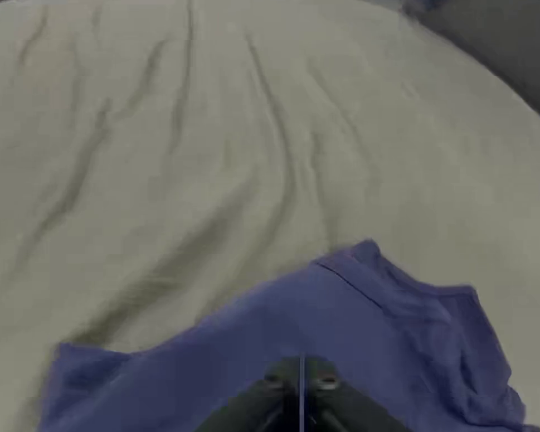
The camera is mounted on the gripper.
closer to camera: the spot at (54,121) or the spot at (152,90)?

the spot at (54,121)

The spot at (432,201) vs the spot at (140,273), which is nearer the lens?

the spot at (140,273)

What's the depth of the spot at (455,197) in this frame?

roughly 0.326 m

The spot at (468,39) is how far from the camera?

roughly 0.841 m

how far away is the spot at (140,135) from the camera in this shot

roughly 0.310 m

